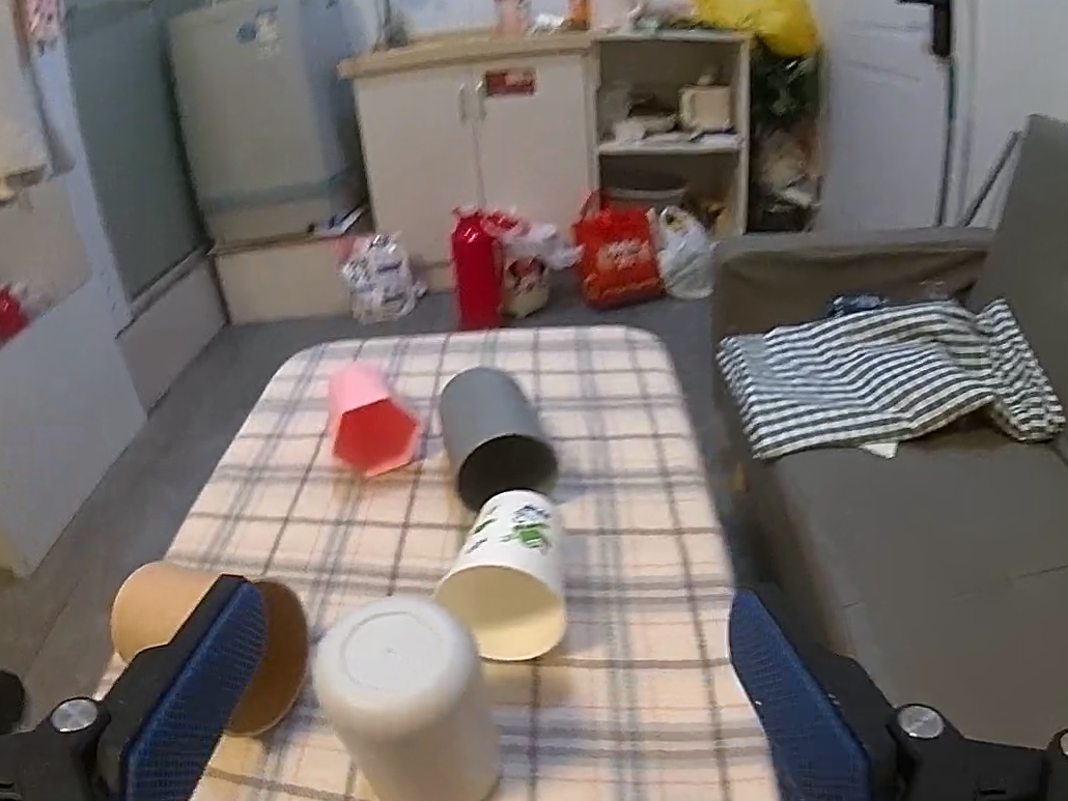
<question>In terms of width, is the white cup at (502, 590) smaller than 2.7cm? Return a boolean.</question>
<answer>False</answer>
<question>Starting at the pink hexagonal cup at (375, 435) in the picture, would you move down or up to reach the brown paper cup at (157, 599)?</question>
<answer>down</answer>
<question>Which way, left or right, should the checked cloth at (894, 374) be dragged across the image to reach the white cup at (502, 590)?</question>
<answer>left</answer>
